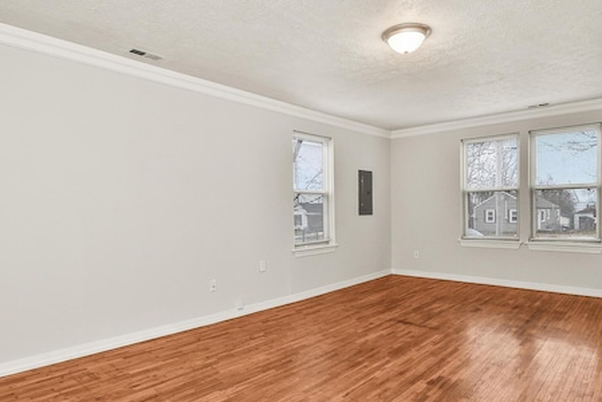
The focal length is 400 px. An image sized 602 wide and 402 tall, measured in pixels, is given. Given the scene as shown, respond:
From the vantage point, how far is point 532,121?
5587mm

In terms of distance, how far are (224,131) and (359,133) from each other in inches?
104

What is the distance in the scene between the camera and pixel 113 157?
3.73 m

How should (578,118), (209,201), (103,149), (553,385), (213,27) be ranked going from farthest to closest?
(578,118)
(209,201)
(103,149)
(213,27)
(553,385)

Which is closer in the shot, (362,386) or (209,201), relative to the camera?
(362,386)

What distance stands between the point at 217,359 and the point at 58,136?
87.9 inches

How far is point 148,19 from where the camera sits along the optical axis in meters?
3.00

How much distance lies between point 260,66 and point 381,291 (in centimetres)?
350

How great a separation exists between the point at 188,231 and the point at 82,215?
100 cm

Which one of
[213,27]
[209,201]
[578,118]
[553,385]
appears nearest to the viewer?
[553,385]

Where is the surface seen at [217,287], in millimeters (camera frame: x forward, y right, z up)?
(4460, -901, -954)

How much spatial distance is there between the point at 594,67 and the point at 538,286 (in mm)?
3066

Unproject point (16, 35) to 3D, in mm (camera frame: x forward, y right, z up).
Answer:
(3219, -2126, 1239)

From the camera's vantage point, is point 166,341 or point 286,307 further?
point 286,307

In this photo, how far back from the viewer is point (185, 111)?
4.26 m

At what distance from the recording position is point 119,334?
146 inches

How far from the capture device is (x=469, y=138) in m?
6.21

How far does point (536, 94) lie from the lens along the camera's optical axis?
15.6ft

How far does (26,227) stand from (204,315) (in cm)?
184

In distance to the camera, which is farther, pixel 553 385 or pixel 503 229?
pixel 503 229

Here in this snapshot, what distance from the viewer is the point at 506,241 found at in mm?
5813

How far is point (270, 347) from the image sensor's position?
352cm

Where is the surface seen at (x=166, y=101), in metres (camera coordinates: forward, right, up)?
(4.12, -1.31, 0.98)
